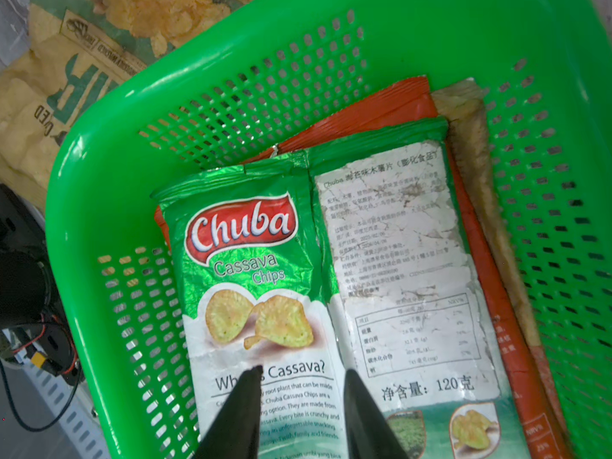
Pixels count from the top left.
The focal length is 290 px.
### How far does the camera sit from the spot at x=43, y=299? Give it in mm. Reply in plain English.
It's 250 millimeters away.

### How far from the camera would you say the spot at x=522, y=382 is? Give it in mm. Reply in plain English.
It's roughly 169 millimeters from the lens.

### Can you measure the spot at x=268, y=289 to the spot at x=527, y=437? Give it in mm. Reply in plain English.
165 millimeters

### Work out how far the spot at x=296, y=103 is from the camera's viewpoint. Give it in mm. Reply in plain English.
The spot at x=296, y=103 sits about 174 millimeters away.

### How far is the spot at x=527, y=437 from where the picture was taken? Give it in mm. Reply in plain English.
166 millimeters or so.

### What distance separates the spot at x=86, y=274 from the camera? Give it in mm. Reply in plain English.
Roughly 165 millimeters from the viewpoint.

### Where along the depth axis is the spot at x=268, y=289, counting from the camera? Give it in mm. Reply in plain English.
That's 179 millimeters.

